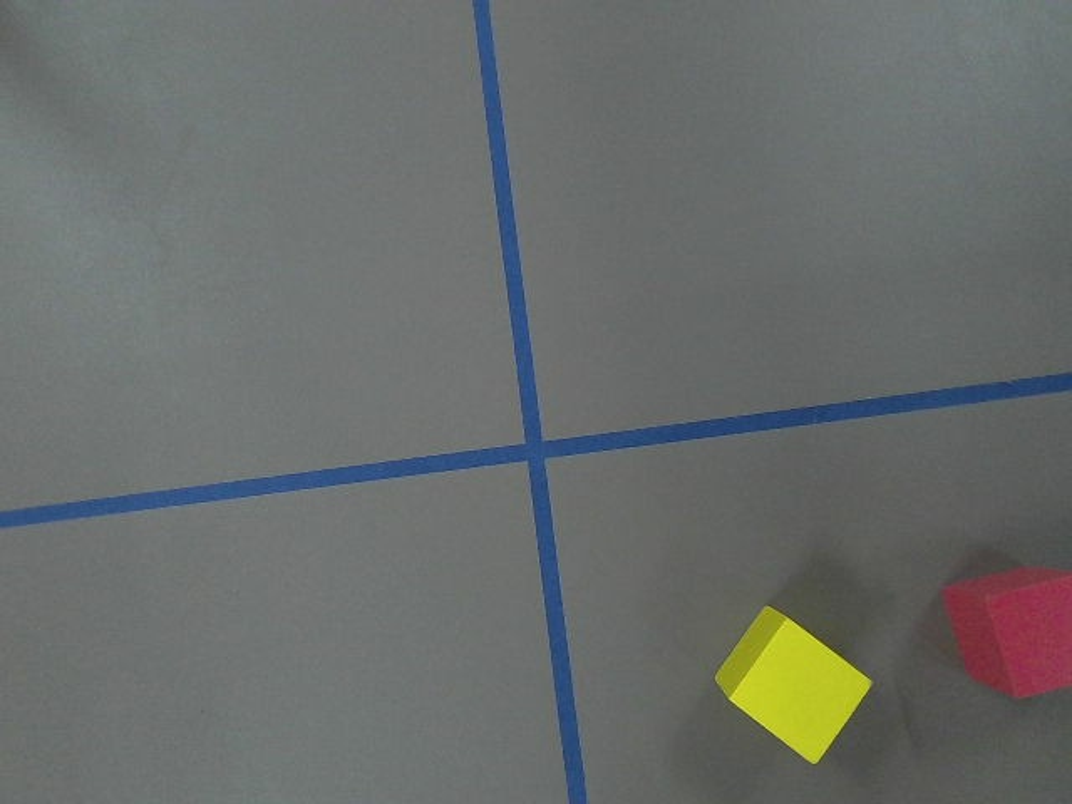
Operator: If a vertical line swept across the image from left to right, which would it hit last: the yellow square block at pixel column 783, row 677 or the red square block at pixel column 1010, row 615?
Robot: the red square block
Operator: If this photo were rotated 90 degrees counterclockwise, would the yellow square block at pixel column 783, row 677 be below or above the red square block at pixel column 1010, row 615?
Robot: below
